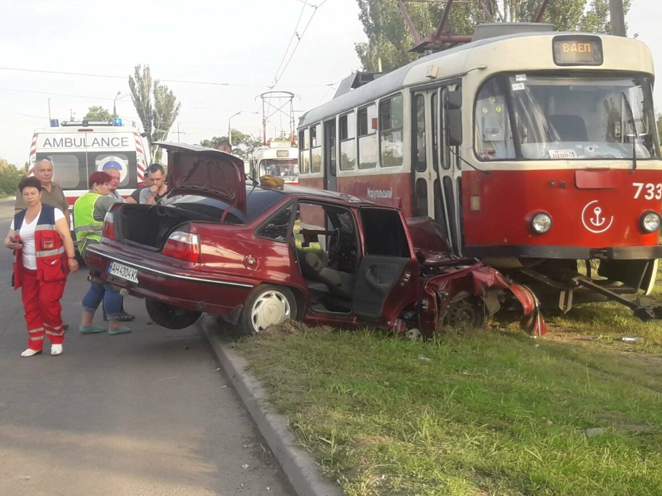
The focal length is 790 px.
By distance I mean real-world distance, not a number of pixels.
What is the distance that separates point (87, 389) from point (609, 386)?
163 inches

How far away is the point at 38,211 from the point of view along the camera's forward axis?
24.6 ft

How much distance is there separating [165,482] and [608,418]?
9.26 feet

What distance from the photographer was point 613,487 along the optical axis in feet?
12.9

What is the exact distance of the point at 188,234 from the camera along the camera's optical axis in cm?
718

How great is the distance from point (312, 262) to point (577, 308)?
13.2 ft

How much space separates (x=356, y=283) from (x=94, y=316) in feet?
12.3

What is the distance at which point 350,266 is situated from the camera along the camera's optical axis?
351 inches

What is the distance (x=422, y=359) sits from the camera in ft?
22.4

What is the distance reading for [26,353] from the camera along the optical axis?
764 cm

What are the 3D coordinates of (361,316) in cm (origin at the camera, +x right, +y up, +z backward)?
(30, -68, -792)

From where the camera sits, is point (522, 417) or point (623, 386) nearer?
point (522, 417)

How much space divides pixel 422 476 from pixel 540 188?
5095mm

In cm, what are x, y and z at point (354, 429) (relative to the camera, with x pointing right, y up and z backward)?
(14, -110, -482)

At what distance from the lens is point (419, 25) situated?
31.0 meters

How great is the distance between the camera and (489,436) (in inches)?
186

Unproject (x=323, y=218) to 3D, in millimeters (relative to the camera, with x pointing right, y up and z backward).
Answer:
(-121, 474, -12711)

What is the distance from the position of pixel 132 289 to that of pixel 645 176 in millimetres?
5590

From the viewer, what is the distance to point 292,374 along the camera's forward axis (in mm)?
6207

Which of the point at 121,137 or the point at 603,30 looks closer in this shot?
the point at 121,137

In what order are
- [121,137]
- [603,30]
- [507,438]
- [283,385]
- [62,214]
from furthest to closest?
[603,30] → [121,137] → [62,214] → [283,385] → [507,438]

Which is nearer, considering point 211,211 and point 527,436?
point 527,436

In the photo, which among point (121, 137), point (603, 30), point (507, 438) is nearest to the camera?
point (507, 438)
